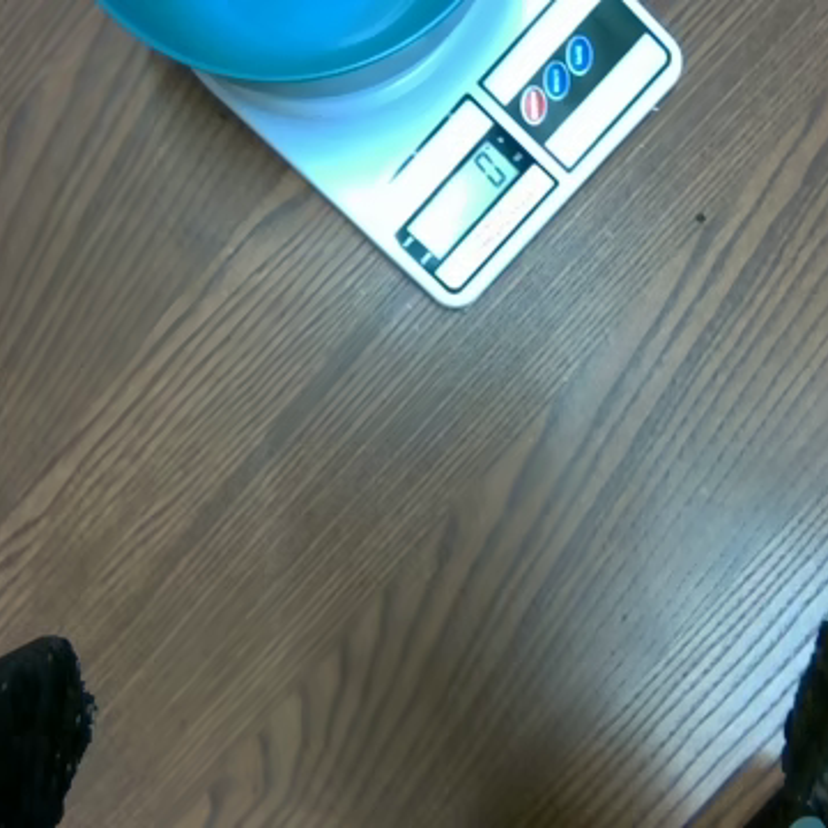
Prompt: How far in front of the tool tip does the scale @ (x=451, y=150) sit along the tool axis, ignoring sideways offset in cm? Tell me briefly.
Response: Approx. 27.3 cm.

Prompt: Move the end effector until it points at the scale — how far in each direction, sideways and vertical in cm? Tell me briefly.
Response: Roughly 0.0 cm to the right and 3.2 cm up.

